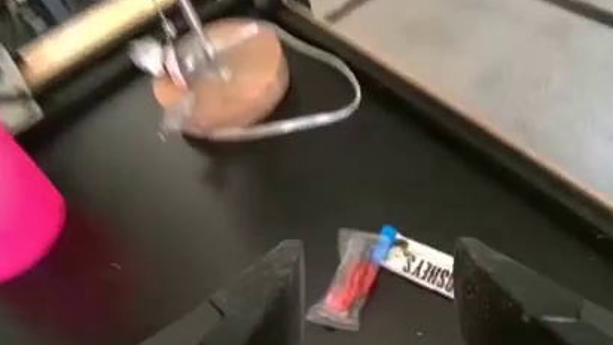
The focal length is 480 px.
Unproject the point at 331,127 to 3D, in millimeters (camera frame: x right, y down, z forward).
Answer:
(24, -43, 457)

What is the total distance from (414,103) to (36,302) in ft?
1.22

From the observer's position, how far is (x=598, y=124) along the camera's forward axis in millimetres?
1297

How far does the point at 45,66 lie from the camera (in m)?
0.63

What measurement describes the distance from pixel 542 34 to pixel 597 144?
1.607ft

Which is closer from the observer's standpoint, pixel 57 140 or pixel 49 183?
pixel 49 183

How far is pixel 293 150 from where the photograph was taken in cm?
45.1

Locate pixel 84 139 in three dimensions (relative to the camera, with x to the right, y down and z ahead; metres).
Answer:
(-0.243, -0.036, 0.541)

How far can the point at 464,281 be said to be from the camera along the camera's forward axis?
0.10 meters

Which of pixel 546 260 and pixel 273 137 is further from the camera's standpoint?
pixel 273 137

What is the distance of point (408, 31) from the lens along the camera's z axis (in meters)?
1.75

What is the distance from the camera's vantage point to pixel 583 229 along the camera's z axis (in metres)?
0.34

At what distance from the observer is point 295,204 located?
41.4 centimetres

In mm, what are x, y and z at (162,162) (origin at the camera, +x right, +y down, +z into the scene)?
(-141, -9, 486)

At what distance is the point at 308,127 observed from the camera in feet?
1.52

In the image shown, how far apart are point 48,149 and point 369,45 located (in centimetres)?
138.1

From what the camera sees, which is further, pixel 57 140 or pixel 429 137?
pixel 57 140

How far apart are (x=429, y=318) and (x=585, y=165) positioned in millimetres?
1120

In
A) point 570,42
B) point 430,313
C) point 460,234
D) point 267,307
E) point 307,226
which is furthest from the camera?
point 570,42

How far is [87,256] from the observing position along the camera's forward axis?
43.9cm

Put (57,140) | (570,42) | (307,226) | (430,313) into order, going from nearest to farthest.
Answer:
(430,313), (307,226), (57,140), (570,42)

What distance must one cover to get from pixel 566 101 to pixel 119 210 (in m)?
1.33

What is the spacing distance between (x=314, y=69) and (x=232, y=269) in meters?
0.23
